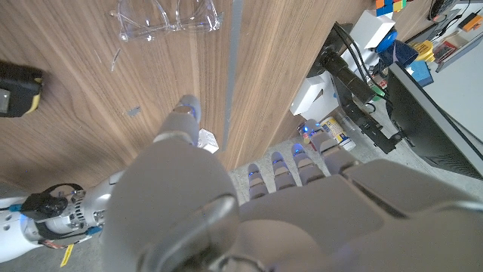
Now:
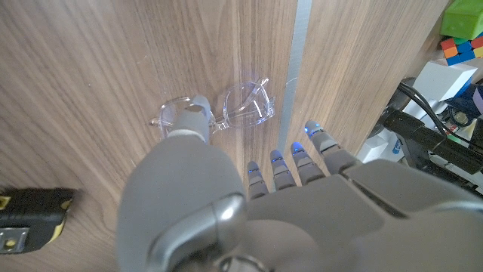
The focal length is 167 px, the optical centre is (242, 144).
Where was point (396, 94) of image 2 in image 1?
[335, 35]
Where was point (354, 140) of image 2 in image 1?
[296, 75]
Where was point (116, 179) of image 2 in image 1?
[82, 68]
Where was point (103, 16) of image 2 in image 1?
out of view
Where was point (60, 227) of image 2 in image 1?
[37, 98]
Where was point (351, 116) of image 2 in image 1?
[292, 49]
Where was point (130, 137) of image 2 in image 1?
[92, 25]
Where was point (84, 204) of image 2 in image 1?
[53, 88]
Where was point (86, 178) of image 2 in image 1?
[53, 61]
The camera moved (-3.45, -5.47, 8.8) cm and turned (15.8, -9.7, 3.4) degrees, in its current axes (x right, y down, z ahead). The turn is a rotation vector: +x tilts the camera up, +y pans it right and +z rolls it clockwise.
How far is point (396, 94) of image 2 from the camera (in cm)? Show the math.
In image 1: (335, 35)
Lens distortion: small, but non-square pixels can throw off triangulation
Estimated depth: about 39.7 cm
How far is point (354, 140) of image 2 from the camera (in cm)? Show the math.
In image 1: (296, 75)
Lens distortion: small, but non-square pixels can throw off triangulation
Estimated depth: about 39.9 cm
